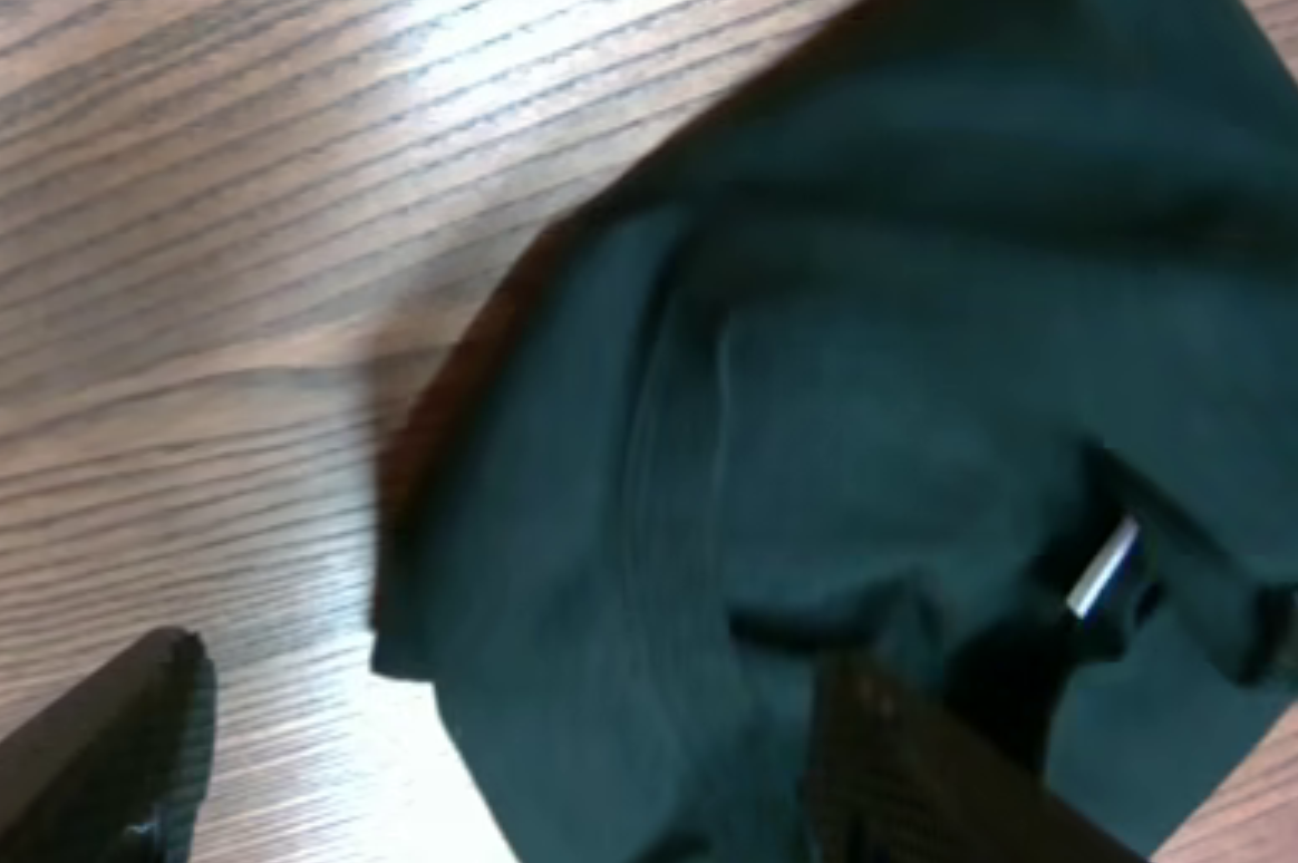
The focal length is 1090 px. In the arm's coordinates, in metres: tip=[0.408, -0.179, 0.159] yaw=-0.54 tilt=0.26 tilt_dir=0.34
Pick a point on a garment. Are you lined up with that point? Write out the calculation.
Garment: pixel (1001, 299)
Going straight down, the gripper lands at: (400, 267)
Error right in the image ≈ 0.138 m
Error up in the image ≈ -0.006 m
Image right, in the arm's axes = (cos(yaw), sin(yaw)) = (cos(-0.54), sin(-0.54)) = (0.858, -0.514)
Image up, in the arm's axes = (-sin(yaw), cos(yaw)) = (0.514, 0.858)
Move = error right × image right + error up × image up = 0.138 × (0.858, -0.514) + (-0.006) × (0.514, 0.858) = (0.115, -0.076) m
New position = tip + move = (0.408, -0.179) + (0.115, -0.076) = (0.523, -0.255) m
Distance to move = √(0.115² + (-0.076)²) = 0.138 m
Lined up (within 0.02 m)? 0.138 ≥ 0.02, so no
